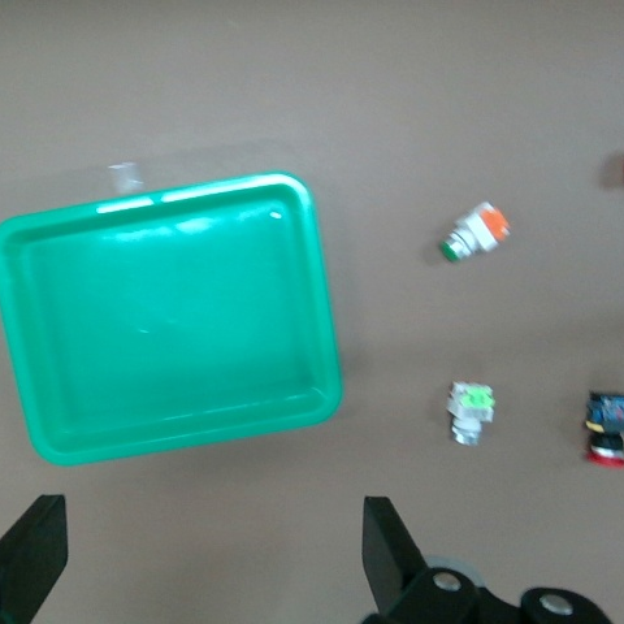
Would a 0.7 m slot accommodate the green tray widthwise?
yep
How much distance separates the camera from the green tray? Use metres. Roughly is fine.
0.54
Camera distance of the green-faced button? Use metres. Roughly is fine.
0.54
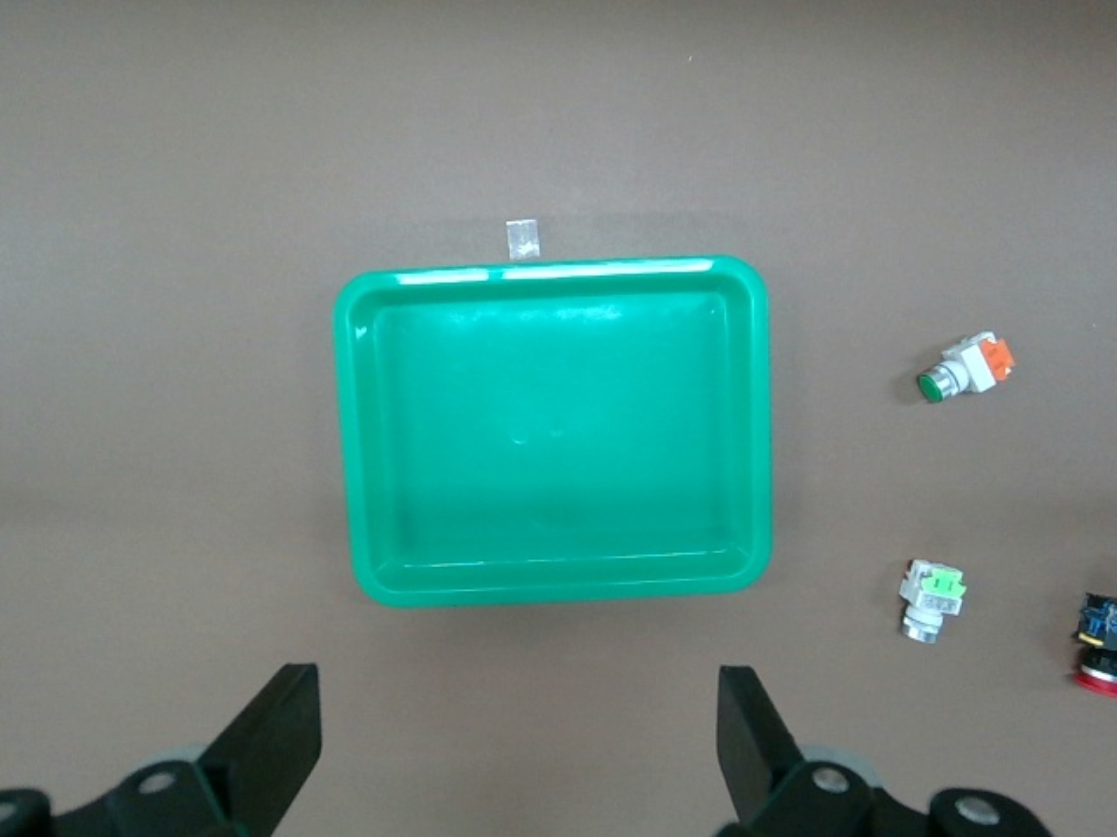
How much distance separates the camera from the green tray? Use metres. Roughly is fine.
0.55
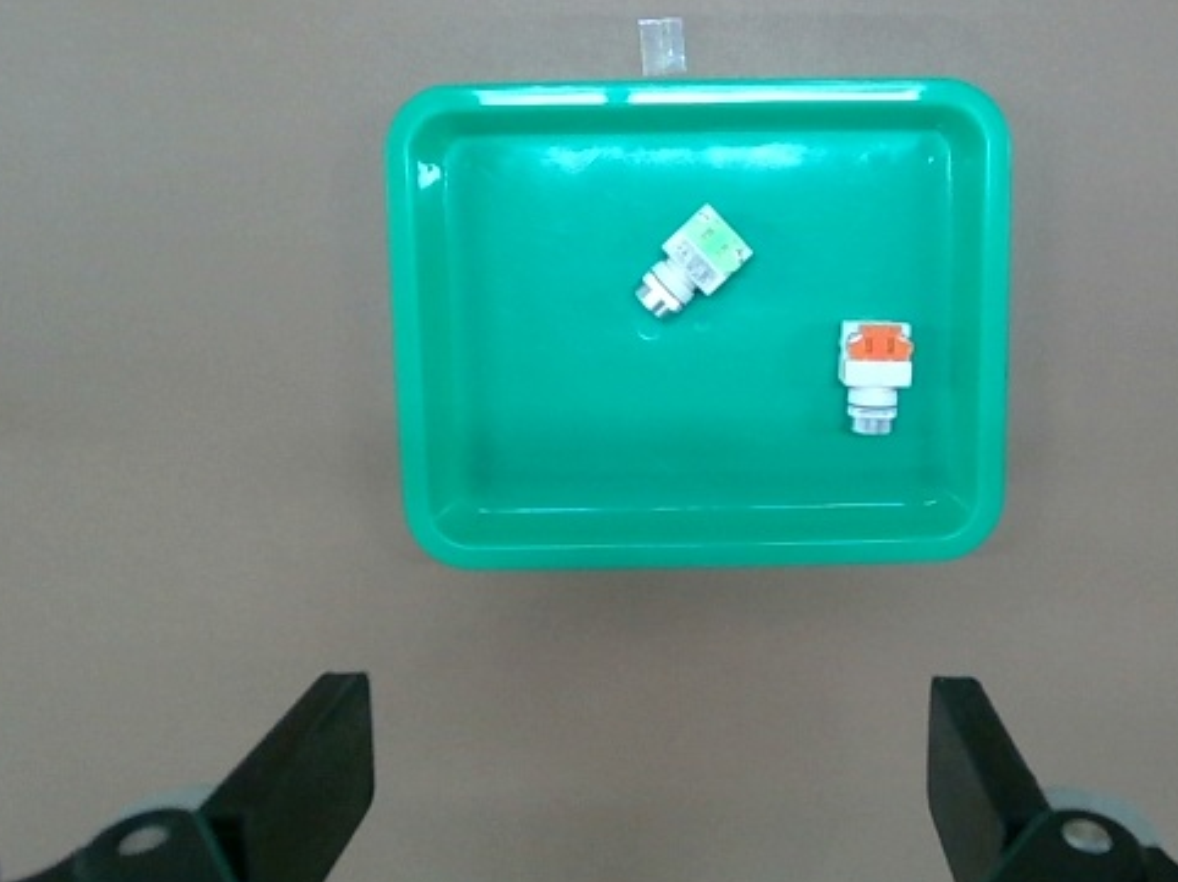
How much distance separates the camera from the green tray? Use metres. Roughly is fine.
0.54
